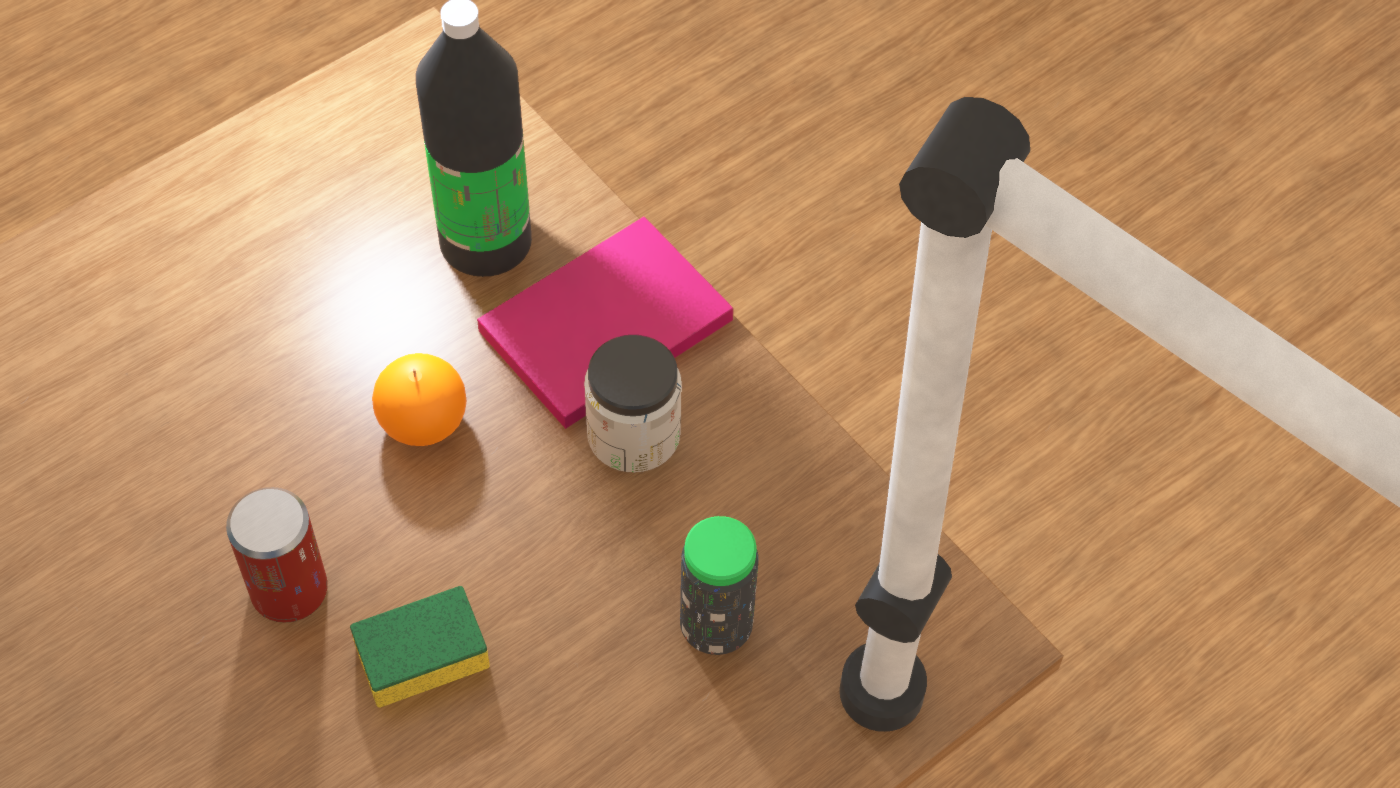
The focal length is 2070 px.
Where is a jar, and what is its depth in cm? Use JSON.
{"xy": [718, 585], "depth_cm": 163.6}
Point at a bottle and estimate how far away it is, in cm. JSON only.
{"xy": [474, 146], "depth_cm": 178.9}
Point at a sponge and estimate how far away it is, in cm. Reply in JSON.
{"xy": [420, 646], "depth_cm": 170.1}
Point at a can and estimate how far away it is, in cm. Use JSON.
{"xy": [277, 554], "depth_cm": 165.3}
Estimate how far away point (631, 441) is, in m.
1.787
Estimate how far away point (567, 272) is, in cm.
192.8
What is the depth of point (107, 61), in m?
3.011
